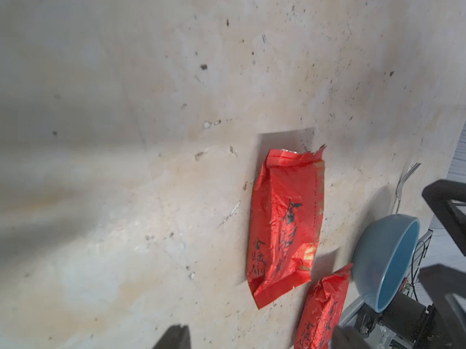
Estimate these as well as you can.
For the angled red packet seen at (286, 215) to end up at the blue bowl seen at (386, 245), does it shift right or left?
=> Right
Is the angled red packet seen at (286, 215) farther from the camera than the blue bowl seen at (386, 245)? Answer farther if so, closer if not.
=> Closer
